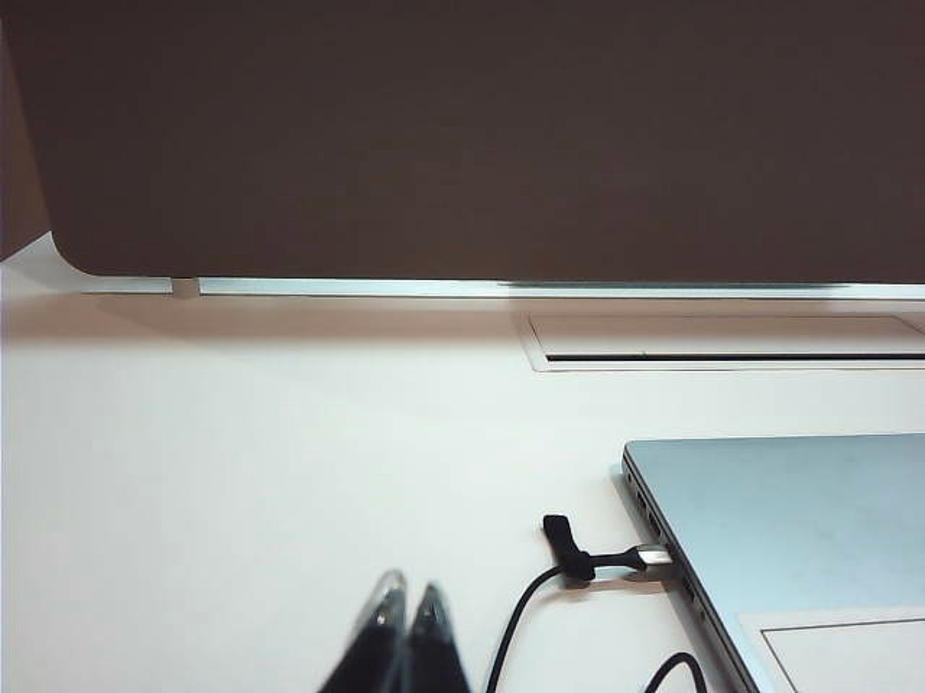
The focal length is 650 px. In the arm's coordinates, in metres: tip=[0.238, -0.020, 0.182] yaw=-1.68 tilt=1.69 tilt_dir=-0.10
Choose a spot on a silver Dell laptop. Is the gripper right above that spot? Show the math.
Silver Dell laptop: at (795, 534)
Going straight down, the gripper lands: below the image
Offset right in the image: about 0.171 m
Offset up in the image: about 0.196 m
Image right, in the arm's axes = (cos(yaw), sin(yaw)) = (cos(-1.68), sin(-1.68)) = (-0.109, -0.994)
Image up, in the arm's axes = (-sin(yaw), cos(yaw)) = (0.994, -0.109)
Move = offset right * image right + offset up * image up = 0.171 * (-0.109, -0.994) + 0.196 * (0.994, -0.109) = (0.176, -0.191) m
Goal = tip + move = (0.238, -0.020) + (0.176, -0.191) = (0.414, -0.211) m
Distance to move = sqrt(0.176^2 + (-0.191)^2) = 0.260 m
Lined up (within 0.02 m)? 0.260 >= 0.02, so no
